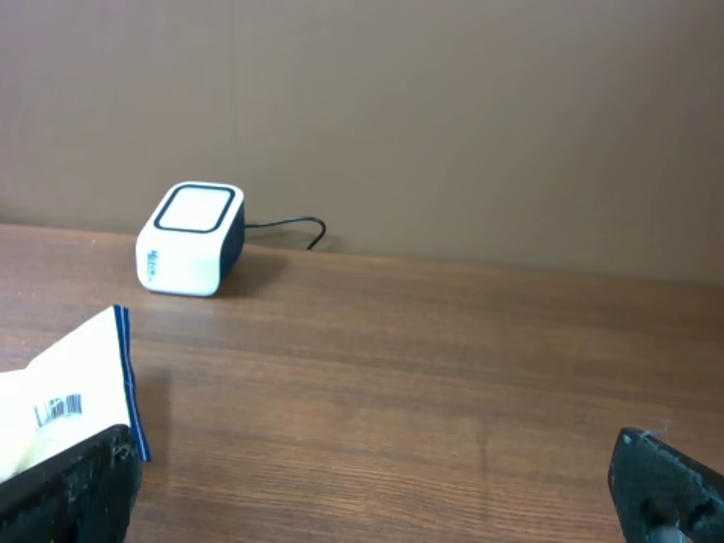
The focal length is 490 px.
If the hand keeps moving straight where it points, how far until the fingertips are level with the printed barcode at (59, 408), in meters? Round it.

0.17

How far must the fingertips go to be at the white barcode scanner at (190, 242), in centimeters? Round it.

44

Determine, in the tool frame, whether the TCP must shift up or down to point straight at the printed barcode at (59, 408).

down

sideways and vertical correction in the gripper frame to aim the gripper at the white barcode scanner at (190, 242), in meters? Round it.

left 0.19 / down 0.11

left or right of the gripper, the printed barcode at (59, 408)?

left

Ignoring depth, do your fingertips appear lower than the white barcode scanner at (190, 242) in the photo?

yes

